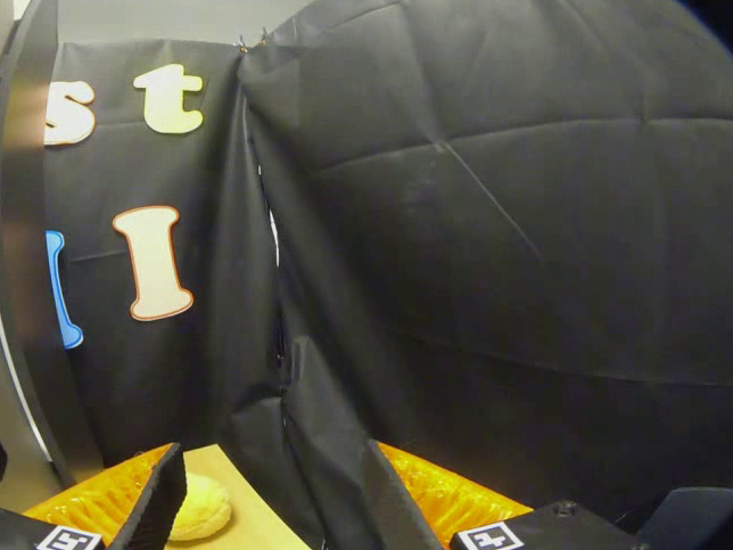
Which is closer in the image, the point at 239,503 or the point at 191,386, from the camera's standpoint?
the point at 239,503

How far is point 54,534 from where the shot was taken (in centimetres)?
4.0

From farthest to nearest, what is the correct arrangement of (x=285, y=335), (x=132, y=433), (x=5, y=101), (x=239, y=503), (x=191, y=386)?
1. (x=285, y=335)
2. (x=191, y=386)
3. (x=132, y=433)
4. (x=239, y=503)
5. (x=5, y=101)

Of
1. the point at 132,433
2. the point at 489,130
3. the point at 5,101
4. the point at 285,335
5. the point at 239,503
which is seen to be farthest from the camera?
the point at 285,335

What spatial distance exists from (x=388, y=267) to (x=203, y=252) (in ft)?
1.667

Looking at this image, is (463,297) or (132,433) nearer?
(463,297)

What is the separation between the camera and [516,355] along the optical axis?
525mm

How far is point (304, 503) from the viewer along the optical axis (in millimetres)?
910

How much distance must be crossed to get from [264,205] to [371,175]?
0.408 m

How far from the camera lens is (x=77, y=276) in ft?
2.016

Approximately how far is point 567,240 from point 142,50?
1173 mm

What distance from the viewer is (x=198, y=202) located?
86.5cm

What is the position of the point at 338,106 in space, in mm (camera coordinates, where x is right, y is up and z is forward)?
(-38, 403, 698)

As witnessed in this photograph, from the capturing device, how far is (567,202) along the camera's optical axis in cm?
43.0

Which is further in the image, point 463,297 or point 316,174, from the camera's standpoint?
point 316,174

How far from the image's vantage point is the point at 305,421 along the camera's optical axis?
3.034ft

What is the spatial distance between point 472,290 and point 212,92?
3.087 feet

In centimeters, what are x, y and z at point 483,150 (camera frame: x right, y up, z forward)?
(18.5, 20.9, 50.5)

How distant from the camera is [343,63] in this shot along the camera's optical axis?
660 millimetres

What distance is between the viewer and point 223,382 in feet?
2.975

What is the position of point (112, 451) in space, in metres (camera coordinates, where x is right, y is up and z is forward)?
(-0.605, -0.506, 0.640)

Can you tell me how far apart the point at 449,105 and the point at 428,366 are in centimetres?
51.5

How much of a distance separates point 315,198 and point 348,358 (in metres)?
0.428
